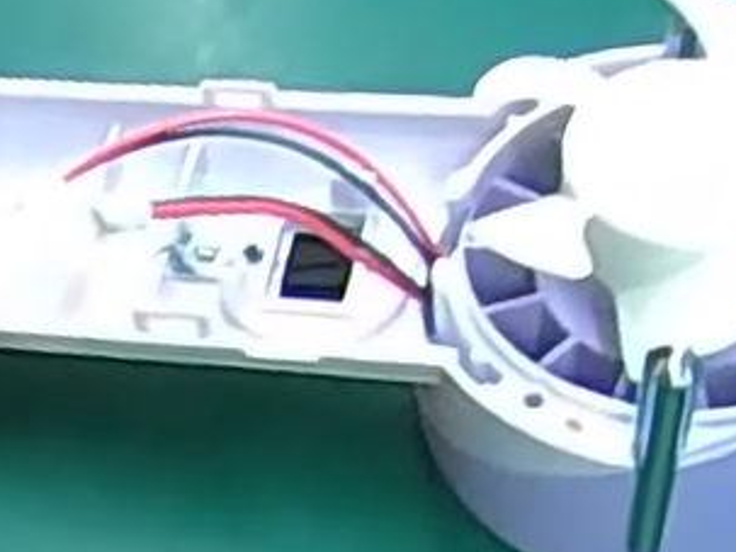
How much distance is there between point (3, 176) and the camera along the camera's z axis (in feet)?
0.745

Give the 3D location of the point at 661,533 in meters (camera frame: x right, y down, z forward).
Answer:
(0.034, 0.030, 0.182)

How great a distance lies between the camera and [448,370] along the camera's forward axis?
0.606 feet

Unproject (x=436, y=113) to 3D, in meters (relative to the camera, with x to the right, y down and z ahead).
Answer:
(0.009, -0.022, 0.208)

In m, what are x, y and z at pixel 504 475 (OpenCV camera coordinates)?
(0.016, 0.024, 0.186)

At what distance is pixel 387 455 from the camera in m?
0.214

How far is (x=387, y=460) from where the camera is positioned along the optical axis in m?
0.214

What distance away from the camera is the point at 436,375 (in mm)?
186

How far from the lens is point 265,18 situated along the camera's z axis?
283 mm

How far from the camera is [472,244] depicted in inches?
7.68

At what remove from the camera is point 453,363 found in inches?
7.19

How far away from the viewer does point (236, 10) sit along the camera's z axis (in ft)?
0.926
